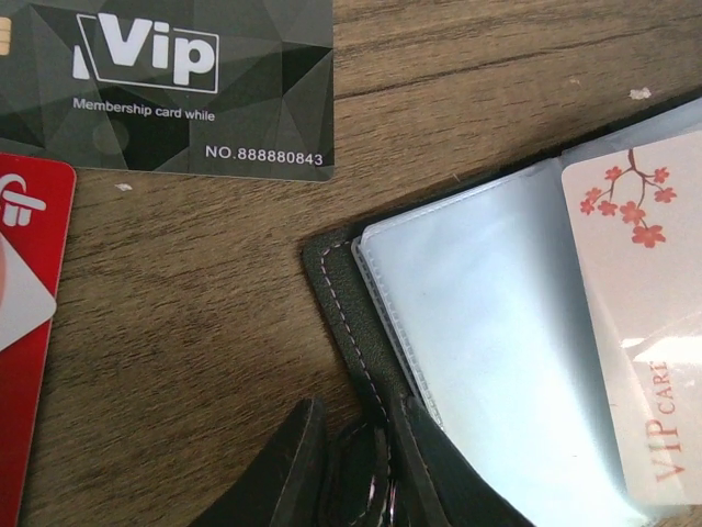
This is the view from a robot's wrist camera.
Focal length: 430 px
Prompt: Would telling the robot to swing its gripper leftward in the camera frame send it toward it or away from it, with respect to the white card at pixel (27,304)?
Response: Toward it.

Prompt: Suppose the dark Vip card at pixel (183,87) is moved to where the white card at pixel (27,304) now sits. Which way does it go in the image, left or right?
Response: Left.

Prompt: If only the right half of the picture were blacked out, would the dark Vip card at pixel (183,87) be mostly blacked out too?
Response: No.

Prompt: If each object's y is its pixel distance from the top edge of the image, which is farther from zero, the dark Vip card at pixel (183,87) or the white card at pixel (27,304)?
Response: The white card.

